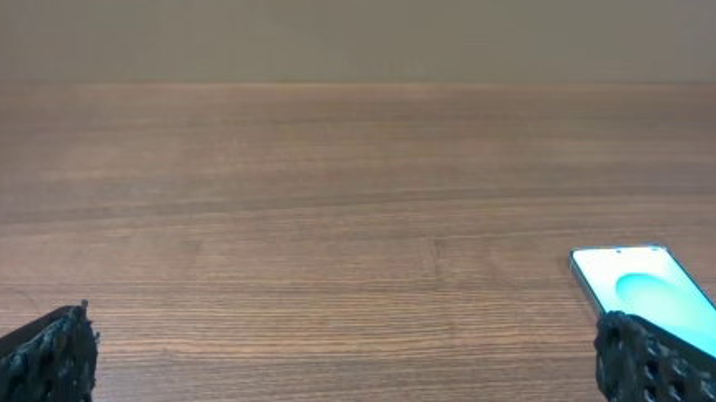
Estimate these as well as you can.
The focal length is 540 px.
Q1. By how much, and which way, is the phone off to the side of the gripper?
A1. Around 0.178 m to the right.

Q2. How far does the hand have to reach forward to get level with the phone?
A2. The phone is 0.202 m ahead.

